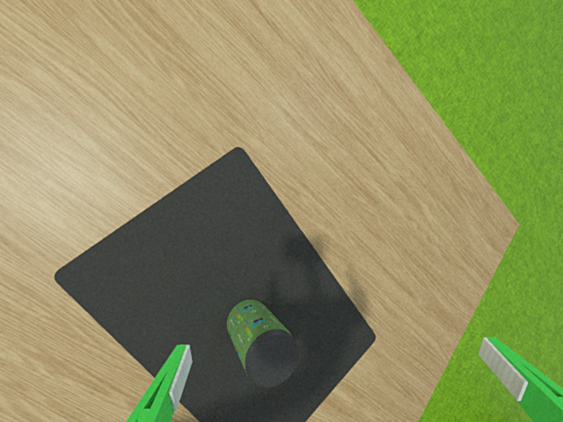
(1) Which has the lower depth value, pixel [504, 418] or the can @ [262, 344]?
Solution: The can @ [262, 344]
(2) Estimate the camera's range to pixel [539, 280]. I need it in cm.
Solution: 204.2 cm
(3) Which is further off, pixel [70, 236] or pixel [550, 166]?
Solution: Pixel [550, 166]
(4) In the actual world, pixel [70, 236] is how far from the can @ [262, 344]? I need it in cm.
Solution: 27.3 cm
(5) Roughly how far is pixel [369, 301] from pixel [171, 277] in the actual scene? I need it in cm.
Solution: 35.4 cm
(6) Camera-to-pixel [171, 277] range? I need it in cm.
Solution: 38.5 cm
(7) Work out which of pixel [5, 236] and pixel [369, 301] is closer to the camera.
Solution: Pixel [5, 236]
